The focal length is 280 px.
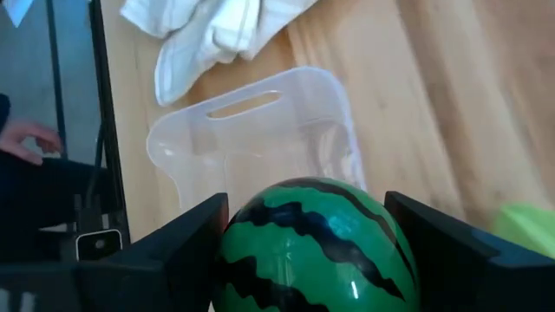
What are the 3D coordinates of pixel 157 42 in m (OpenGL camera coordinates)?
(-0.137, 0.127, -0.307)

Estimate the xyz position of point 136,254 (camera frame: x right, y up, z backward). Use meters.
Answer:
(-0.032, -0.021, -0.062)

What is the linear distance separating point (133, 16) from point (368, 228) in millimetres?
329

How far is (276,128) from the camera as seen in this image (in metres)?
0.246

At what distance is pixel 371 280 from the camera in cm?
6.4

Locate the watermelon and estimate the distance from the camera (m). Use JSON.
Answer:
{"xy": [316, 238], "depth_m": 0.066}

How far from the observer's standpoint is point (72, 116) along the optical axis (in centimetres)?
168.6

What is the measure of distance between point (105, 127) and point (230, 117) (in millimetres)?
173

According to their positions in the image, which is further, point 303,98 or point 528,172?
point 303,98

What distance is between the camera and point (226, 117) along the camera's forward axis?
0.876ft

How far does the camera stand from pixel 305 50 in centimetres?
24.1

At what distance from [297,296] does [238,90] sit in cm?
22.2

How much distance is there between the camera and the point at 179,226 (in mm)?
77

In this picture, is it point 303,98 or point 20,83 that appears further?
point 20,83

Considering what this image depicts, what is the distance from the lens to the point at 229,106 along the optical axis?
0.266 metres

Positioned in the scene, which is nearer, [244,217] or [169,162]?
[244,217]

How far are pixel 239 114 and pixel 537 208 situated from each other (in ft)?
0.749

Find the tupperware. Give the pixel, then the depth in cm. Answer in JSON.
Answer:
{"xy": [259, 138], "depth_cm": 25.2}

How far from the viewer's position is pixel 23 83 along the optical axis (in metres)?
2.009
